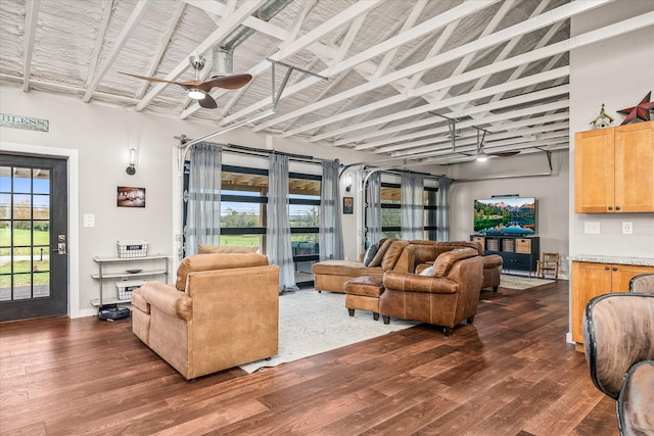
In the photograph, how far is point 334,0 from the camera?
12.8 feet

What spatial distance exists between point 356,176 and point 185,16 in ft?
17.5

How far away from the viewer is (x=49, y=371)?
3.21 meters

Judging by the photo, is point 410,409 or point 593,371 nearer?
point 593,371

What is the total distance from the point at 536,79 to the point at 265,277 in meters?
3.69

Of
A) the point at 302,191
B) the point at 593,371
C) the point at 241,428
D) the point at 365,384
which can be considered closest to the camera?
the point at 593,371

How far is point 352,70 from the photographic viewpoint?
5.33 meters

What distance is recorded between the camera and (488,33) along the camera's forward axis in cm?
433

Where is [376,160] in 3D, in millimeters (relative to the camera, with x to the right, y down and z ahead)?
(1190, -1374, 9109)

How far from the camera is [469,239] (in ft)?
34.7

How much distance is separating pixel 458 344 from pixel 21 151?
5.61 metres

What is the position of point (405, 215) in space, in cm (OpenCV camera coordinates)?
(201, -5, 975)

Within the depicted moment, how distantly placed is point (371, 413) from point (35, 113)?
5.26 metres

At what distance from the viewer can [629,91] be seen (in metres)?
3.61

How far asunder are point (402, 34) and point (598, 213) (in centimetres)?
264

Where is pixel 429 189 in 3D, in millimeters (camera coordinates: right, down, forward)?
(2914, -812, 10766)

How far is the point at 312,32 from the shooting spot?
3453 mm

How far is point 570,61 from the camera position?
396 cm

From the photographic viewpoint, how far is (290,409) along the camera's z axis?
2555mm

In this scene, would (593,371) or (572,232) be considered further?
(572,232)

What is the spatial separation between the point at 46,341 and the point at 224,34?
3.63 meters

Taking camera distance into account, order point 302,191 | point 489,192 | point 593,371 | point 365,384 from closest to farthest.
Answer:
point 593,371
point 365,384
point 302,191
point 489,192

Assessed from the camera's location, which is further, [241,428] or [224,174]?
[224,174]
